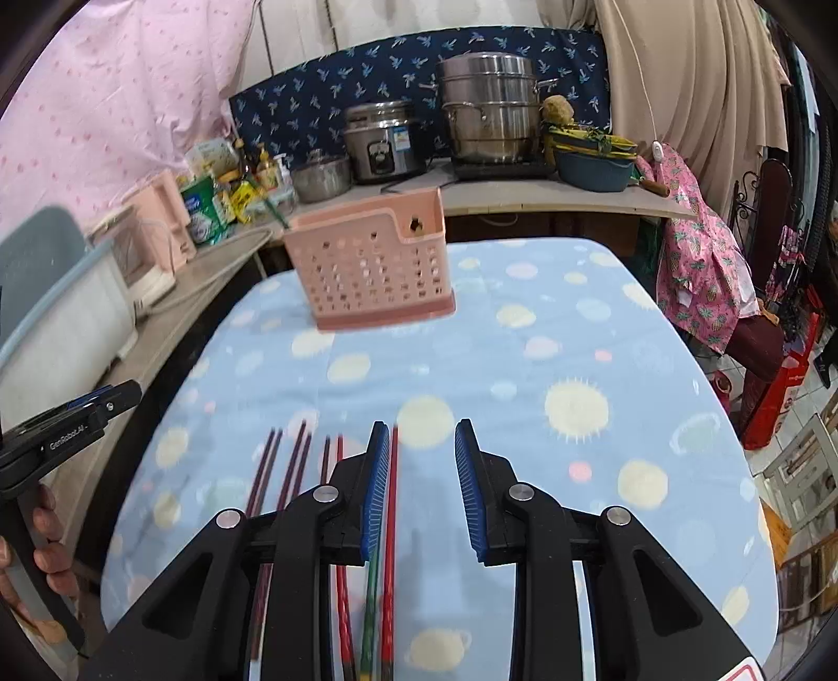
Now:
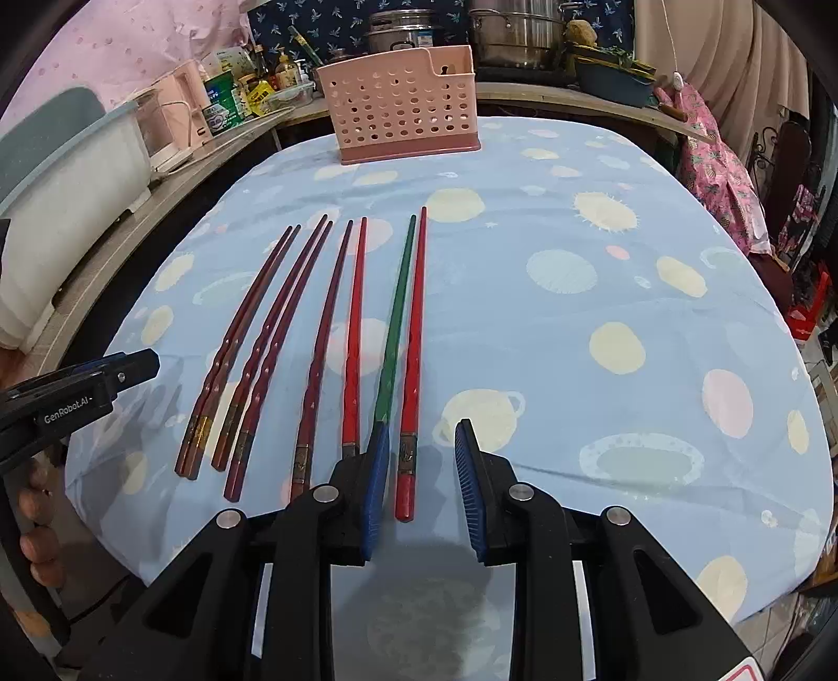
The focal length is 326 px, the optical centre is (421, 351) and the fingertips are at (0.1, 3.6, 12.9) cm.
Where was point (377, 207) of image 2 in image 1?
[352, 420]
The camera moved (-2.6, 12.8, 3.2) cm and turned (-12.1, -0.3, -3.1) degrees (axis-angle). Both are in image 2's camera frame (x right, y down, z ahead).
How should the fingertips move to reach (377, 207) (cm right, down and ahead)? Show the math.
Match in image 1: (352, 420)
Lens distortion: too large to triangulate
Estimated depth ≈ 27.6 cm
Right of the camera ≈ -4.0 cm
Down from the camera ≈ -13.3 cm
Offset = (right, down, depth) − fingertips = (-4.0, -13.3, 27.6) − (0.1, 3.6, 12.9) = (-4.1, -16.9, 14.7) cm
Would closing now pinch that exact spot? no
